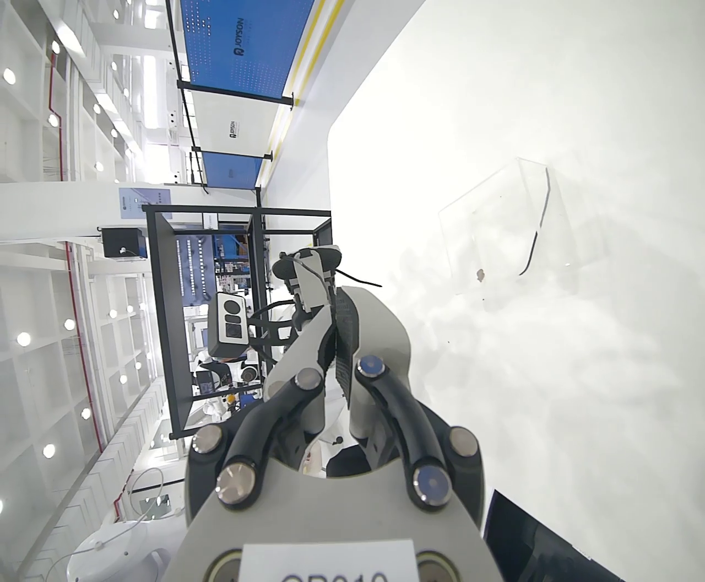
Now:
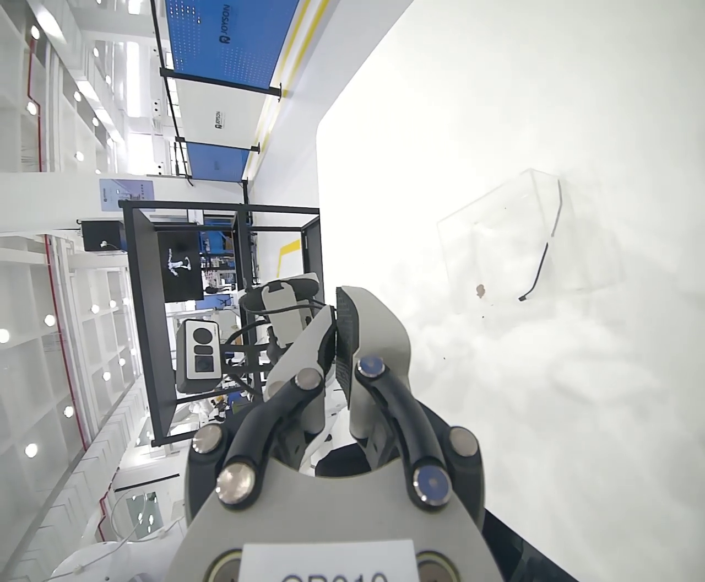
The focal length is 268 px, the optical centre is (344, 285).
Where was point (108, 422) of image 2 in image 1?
[123, 424]
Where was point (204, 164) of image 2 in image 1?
[218, 172]
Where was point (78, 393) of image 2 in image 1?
[95, 396]
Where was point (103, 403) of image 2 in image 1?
[119, 406]
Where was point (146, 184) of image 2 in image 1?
[164, 192]
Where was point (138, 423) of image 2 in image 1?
[153, 426]
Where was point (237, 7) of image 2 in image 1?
[249, 21]
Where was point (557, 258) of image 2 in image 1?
[547, 239]
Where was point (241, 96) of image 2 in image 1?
[255, 106]
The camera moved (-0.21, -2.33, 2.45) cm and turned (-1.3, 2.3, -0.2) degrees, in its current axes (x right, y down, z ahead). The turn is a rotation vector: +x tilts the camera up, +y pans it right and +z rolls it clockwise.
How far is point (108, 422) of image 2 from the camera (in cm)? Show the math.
Same point in image 1: (123, 424)
Lens distortion: too large to triangulate
Depth: about 387.4 cm
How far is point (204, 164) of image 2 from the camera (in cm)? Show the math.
Same point in image 1: (218, 172)
Lens distortion: small
Corrected for the turn = (218, 172) rotated by (1.3, -2.3, 0.2) degrees = (204, 162)
Shift in y = 162 - 164 = -2 px, too small to triangulate
Depth: about 384.7 cm
